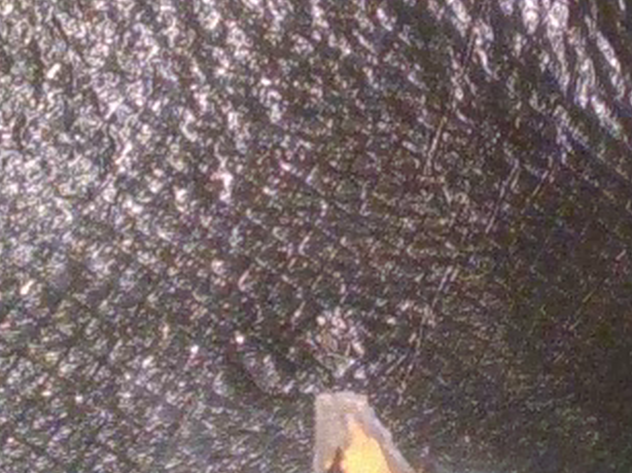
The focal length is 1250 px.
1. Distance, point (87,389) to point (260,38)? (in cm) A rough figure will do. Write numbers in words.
Eleven centimetres.
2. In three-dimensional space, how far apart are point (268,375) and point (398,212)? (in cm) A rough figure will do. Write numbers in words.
Six centimetres.
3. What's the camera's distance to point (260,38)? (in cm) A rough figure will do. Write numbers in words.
Thirty-six centimetres.
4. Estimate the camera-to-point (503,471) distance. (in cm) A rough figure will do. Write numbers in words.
Thirty-five centimetres.
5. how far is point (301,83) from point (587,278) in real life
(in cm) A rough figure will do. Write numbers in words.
Ten centimetres.
